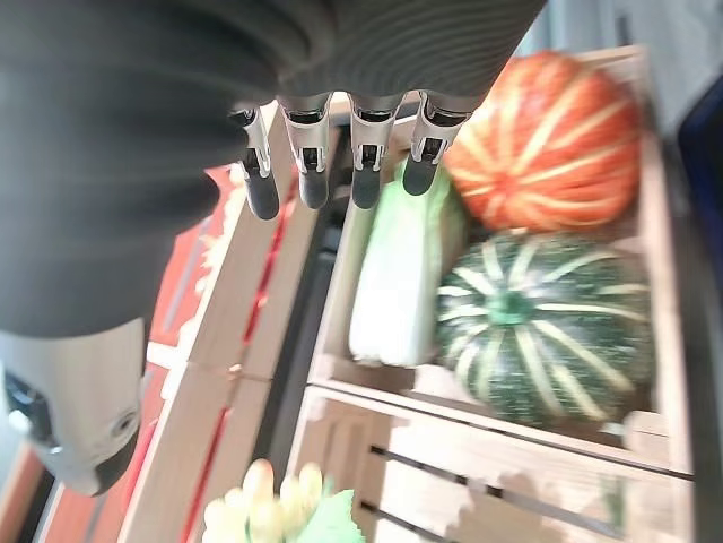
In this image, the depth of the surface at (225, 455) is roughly 42.9 centimeters.
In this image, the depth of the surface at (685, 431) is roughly 26.3 centimeters.
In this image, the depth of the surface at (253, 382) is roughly 45.5 centimeters.
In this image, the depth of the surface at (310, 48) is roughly 6.3 centimeters.
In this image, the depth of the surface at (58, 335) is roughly 5.2 centimeters.
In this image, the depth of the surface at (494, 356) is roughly 35.2 centimeters.
